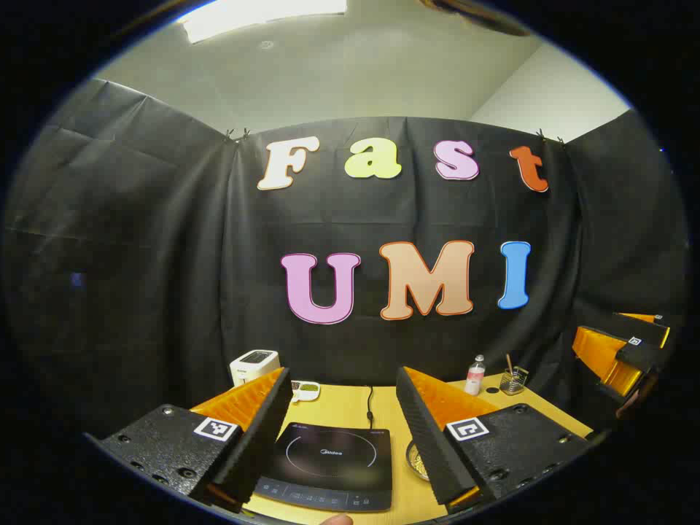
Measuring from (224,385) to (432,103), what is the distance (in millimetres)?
2445

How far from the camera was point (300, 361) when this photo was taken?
2.741 ft

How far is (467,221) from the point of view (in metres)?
0.836

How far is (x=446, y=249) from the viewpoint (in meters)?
0.830

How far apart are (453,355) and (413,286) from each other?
1.241 ft

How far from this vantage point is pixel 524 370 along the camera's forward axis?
23.65 inches

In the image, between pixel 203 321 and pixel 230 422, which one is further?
pixel 203 321

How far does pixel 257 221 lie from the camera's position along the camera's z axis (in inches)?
35.75

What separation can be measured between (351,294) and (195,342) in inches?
26.34

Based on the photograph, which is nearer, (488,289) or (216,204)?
(488,289)

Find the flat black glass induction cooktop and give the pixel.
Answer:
(329, 467)

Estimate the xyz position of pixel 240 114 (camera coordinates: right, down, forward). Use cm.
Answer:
(-82.6, -130.0, 129.3)

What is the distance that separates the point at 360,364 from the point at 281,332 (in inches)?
13.49

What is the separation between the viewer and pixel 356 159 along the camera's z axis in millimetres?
891

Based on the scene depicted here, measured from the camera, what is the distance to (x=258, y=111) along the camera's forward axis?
129.7 centimetres

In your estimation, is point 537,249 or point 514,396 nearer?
point 514,396

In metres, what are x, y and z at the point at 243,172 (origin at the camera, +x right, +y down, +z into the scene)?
(-0.504, -0.494, 0.959)

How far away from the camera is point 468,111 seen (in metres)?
1.384
